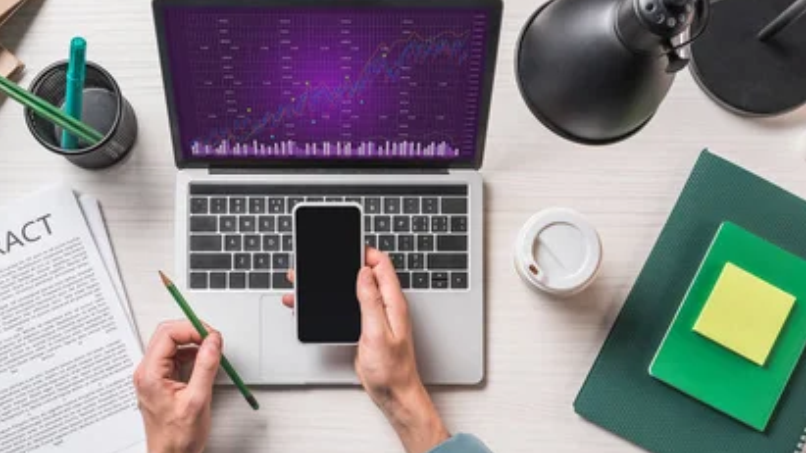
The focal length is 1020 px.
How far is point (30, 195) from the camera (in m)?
1.032
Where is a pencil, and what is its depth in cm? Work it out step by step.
Position in the image: (202, 336)
Opposite edges: (159, 271), (255, 408)
Apparent span = √((255 − 159)² + (408 − 271)²) = 167 px
Real span ≈ 16.1 cm
Depth = focal length × real span ÷ apparent span = 1020 × 16.1 ÷ 167 = 98.3 cm
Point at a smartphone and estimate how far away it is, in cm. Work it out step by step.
Position in the image: (328, 271)
Opposite edges: (328, 202), (328, 342)
Apparent span = 342 − 202 = 140 px
Real span ≈ 13.4 cm
Depth = focal length × real span ÷ apparent span = 1020 × 13.4 ÷ 140 = 97.6 cm
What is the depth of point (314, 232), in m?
0.976
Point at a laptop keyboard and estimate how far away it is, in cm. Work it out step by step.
Position in the image: (267, 238)
Opposite edges: (189, 234), (469, 232)
Apparent span = √((469 − 189)² + (234 − 232)²) = 280 px
Real span ≈ 28.0 cm
Depth = focal length × real span ÷ apparent span = 1020 × 28.0 ÷ 280 = 102.0 cm
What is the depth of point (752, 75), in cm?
103.7
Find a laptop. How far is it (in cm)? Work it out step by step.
Position in the image: (330, 146)
Opposite edges: (295, 0), (353, 381)
Apparent span = √((353 − 295)² + (381 − 0)²) = 385 px
Real span ≈ 37.9 cm
Depth = focal length × real span ÷ apparent span = 1020 × 37.9 ÷ 385 = 100.4 cm
